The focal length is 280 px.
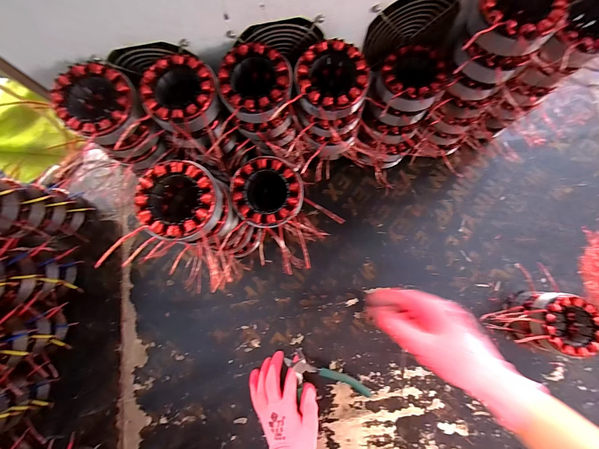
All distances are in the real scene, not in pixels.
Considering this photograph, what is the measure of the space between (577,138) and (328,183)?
47.3 centimetres

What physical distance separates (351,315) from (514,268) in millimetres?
298

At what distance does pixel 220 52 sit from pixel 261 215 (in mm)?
211

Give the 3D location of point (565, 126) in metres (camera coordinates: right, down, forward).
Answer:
(0.510, -0.188, 0.529)

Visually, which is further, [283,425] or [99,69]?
[283,425]

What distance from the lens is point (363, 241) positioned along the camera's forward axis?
0.513 meters

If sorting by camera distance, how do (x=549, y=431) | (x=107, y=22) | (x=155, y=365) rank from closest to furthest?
(x=549, y=431)
(x=107, y=22)
(x=155, y=365)

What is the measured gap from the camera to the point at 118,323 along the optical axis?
49.6 centimetres

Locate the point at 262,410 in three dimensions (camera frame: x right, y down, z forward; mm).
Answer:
(-59, 296, 437)

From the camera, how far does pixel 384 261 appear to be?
0.504 m

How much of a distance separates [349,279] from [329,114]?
11.45 inches

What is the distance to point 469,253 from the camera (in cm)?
49.9

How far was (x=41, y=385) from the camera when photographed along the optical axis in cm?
45.4

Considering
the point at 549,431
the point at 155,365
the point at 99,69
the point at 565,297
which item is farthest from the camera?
the point at 155,365

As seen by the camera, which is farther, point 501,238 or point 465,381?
point 501,238

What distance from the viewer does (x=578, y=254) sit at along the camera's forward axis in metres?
0.481

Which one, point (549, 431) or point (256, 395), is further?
point (256, 395)

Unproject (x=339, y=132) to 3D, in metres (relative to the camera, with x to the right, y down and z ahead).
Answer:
(0.054, -0.123, 0.370)

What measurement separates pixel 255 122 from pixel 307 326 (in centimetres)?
34.4

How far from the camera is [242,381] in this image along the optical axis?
471 mm

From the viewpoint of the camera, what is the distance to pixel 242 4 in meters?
0.288

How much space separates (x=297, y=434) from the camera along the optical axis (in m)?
0.411

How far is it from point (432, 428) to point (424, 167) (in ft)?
1.477
